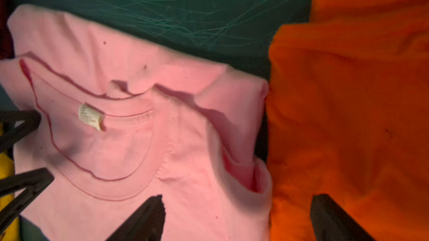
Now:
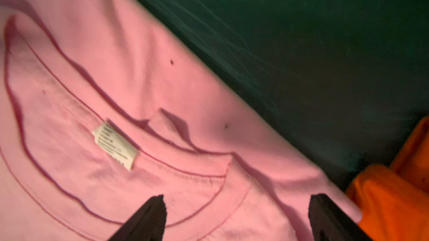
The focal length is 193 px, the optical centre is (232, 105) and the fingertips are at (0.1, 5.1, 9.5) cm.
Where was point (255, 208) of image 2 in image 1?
[180, 120]
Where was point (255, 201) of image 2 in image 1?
[177, 113]
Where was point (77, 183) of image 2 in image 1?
[85, 158]
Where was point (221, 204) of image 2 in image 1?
[159, 130]
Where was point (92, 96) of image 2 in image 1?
[73, 90]
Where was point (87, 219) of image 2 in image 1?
[96, 183]
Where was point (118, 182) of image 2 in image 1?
[100, 144]
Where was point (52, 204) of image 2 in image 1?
[76, 179]
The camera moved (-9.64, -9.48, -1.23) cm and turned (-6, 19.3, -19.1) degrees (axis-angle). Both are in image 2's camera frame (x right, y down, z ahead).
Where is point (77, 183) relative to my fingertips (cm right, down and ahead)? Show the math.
Same point in image 1: (85, 158)
Lens distortion: small
Without the rotation = (85, 158) rotated by (6, -19.3, 19.1) degrees = (-68, 69)
Parallax in x = -68 - 77 = -145 px
Pixels from centre = -68 - 232 = -300 px
Depth = (focal length * move right - pixels from centre * move ahead) / parallax = (193 * (-9.64) - (-300) * (-1.23)) / (-145) = (-1860.52 - 369) / (-145) = -2229.52 / (-145) = 15.4 cm
Right of the camera ~ -12.4 cm
Down from the camera ~ 5.8 cm
Offset = (right, down, depth) - fingertips = (-12.4, 5.8, 15.4) - (0.1, 5.1, 9.5) = (-12.5, 0.7, 5.9) cm
Would the fingertips close on that exact spot? no
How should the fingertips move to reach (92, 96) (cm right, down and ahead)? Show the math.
Same point in image 1: (73, 90)
Lens distortion: small
Without the rotation = (73, 90) rotated by (6, -19.3, 19.1) degrees = (-67, -36)
Parallax in x = -67 - 92 = -159 px
Pixels from centre = -67 - 232 = -299 px
Depth = (focal length * move right - pixels from centre * move ahead) / parallax = (193 * (-9.64) - (-299) * (-1.23)) / (-159) = (-1860.52 - 367.77) / (-159) = -2228.29 / (-159) = 14.0 cm
Right of the camera = (x - centre x) * depth / focal length = (92 - 232) * 14.0 / 193 = -10.2 cm
Down from the camera = (y - centre y) * depth / focal length = (96 - 105) * 14.0 / 193 = -0.7 cm
Offset = (right, down, depth) - fingertips = (-10.2, -0.7, 14.0) - (0.1, 5.1, 9.5) = (-10.3, -5.8, 4.5) cm
Would the fingertips close on that exact spot? no
